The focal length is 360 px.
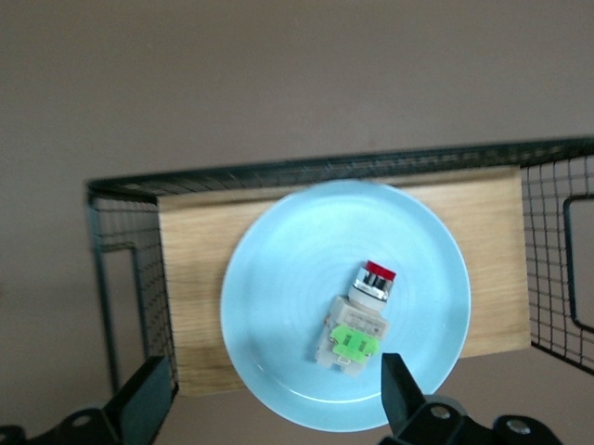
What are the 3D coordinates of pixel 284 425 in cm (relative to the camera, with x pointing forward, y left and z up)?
(44.5, 1.9, -24.9)

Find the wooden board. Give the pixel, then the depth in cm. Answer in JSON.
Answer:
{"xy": [195, 278], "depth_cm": 26.6}

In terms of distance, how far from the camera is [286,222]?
264 millimetres

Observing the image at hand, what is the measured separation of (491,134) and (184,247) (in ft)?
1.324

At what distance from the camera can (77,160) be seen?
405 millimetres

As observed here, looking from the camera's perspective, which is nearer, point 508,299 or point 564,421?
point 508,299

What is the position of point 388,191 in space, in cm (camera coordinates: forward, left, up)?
(26.4, -6.5, 2.6)

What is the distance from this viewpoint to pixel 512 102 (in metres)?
0.457

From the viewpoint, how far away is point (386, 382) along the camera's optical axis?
0.139 m

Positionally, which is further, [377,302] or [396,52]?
[396,52]

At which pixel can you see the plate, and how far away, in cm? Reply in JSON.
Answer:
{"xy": [278, 306], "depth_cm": 27.2}

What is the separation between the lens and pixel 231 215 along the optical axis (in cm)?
26.7

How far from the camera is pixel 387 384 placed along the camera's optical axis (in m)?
0.138

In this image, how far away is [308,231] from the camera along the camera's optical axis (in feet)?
0.883

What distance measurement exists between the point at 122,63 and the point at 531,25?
506mm

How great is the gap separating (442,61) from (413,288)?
1.034 feet

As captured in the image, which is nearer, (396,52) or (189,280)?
(189,280)

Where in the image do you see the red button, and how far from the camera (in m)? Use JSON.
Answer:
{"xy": [358, 324], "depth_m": 0.247}

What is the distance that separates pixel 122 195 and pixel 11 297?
315mm

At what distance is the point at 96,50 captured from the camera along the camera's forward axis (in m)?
0.402
